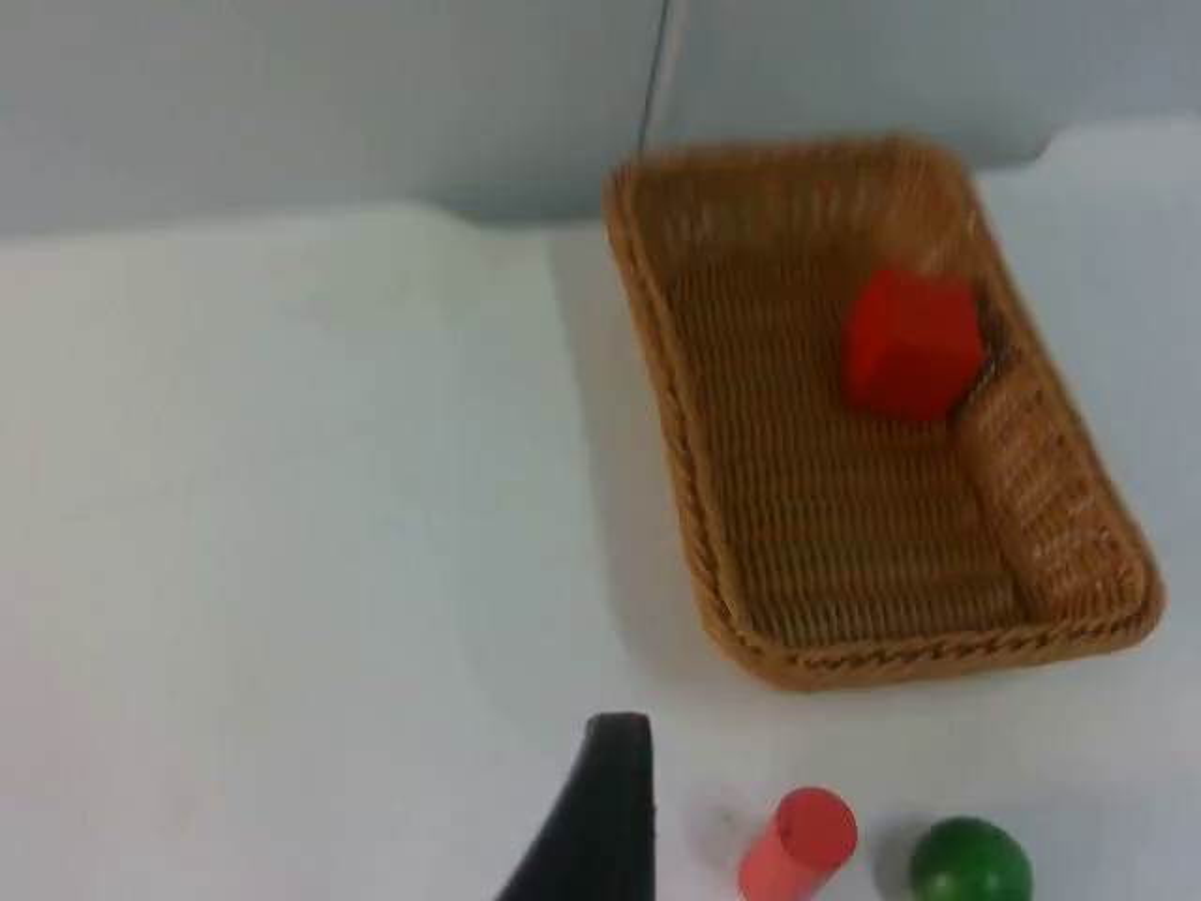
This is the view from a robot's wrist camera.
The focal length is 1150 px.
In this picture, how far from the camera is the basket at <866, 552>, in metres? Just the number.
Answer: 0.536
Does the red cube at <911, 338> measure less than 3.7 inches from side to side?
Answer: Yes
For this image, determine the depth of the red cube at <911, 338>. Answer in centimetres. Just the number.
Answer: 54.5
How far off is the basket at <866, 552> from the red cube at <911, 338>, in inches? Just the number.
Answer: 4.1
